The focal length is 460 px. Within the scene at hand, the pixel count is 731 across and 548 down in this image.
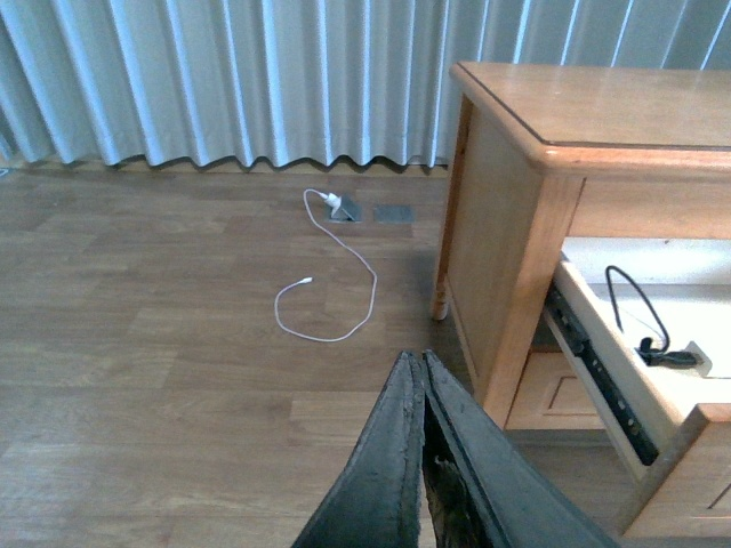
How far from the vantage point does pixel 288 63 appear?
1506mm

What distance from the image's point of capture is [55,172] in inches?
65.47

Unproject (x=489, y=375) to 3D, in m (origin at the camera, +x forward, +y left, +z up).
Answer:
(0.565, -0.154, -0.117)

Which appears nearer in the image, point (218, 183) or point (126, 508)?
point (126, 508)

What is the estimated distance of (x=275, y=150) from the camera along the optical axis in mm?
1643

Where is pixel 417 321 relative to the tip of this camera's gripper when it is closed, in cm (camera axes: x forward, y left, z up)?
(90.1, -10.6, -6.8)

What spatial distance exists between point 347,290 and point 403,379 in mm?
1007

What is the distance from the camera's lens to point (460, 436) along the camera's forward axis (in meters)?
0.073

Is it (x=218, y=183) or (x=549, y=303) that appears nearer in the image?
(x=549, y=303)

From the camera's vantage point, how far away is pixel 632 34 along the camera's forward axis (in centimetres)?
144.9

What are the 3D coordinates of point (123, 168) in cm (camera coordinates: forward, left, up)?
(170.4, 90.8, 42.2)

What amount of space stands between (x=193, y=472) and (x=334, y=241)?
2.419 feet

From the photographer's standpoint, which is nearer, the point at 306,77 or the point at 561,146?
the point at 561,146

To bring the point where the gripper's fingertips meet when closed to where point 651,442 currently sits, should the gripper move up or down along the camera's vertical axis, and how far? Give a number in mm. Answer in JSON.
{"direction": "down", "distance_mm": 95}

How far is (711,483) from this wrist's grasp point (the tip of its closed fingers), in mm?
323

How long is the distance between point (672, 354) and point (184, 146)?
1.644m

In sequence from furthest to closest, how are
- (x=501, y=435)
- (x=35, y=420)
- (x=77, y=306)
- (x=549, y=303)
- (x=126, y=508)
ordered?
1. (x=77, y=306)
2. (x=35, y=420)
3. (x=126, y=508)
4. (x=549, y=303)
5. (x=501, y=435)

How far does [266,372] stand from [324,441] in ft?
0.639

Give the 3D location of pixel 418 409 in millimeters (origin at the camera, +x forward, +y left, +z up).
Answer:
(80, -9, -23)

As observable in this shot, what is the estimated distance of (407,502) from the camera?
0.205 feet

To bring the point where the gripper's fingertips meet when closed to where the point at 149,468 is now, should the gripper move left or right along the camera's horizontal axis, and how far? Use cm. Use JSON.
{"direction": "left", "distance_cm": 34.1}

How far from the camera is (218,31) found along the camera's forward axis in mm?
1416

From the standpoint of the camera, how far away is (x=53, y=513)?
0.636 metres

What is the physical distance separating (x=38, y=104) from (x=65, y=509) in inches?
55.77

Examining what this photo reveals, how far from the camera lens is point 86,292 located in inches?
41.84

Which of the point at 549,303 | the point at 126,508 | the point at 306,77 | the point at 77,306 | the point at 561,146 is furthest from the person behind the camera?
the point at 306,77

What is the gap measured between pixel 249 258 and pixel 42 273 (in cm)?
50.6
